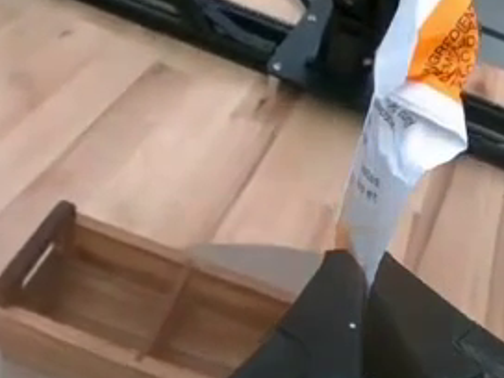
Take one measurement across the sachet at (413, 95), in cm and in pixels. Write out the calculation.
True span ≈ 1.5 cm
Edge pixels: (374, 87), (463, 107)
Apparent span = √((463 − 374)² + (107 − 87)²) = 91 px
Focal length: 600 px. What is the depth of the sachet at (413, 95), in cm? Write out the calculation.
Distance from the camera = focal length × true span / apparent span = 600 × 1.5 / 91 = 9.9 cm
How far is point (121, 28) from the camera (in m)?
0.597
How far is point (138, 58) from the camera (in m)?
0.569
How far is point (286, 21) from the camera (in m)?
0.670
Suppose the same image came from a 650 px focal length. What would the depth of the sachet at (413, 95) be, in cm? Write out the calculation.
Distance from the camera = focal length × true span / apparent span = 650 × 1.5 / 91 = 10.7 cm
